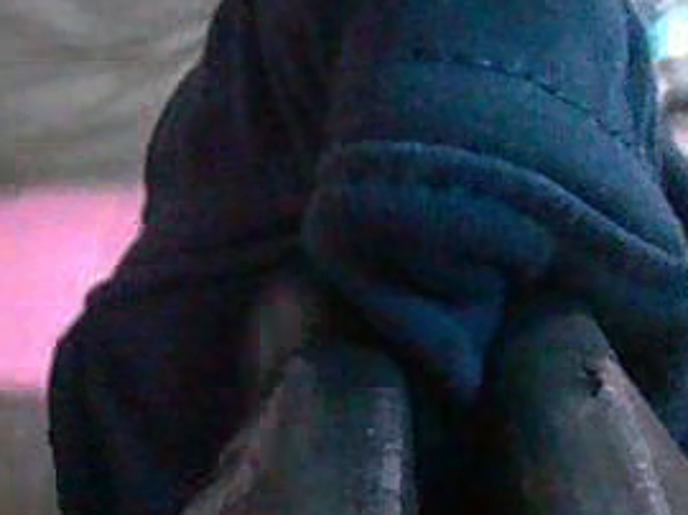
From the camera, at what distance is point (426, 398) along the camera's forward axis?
76 millimetres

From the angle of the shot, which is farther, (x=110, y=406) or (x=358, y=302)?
(x=110, y=406)

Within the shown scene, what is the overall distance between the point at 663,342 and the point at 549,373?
2.2 cm

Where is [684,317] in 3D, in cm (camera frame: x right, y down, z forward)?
(3.0, 0.5, 9.0)

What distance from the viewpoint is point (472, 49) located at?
3.30 inches

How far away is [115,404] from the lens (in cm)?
12.9

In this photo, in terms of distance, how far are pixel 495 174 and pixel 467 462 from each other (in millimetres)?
22

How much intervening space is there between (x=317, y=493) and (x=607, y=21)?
0.181 feet

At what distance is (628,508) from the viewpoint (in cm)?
6.2

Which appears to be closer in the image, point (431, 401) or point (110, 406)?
point (431, 401)

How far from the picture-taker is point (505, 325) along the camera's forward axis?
0.080m

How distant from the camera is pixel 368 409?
69mm

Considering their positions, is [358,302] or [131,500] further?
[131,500]

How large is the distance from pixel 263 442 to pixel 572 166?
0.034 metres

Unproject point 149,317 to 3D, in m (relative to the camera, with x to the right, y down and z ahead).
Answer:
(-0.024, 0.007, 0.126)

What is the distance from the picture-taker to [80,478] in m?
0.134

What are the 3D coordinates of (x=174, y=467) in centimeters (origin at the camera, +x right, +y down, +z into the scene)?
(-2.0, 2.5, 12.1)

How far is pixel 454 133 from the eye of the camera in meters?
0.080

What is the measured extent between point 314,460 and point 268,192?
4.7 cm

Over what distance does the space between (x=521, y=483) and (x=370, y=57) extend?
37 mm

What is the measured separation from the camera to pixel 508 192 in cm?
7.8
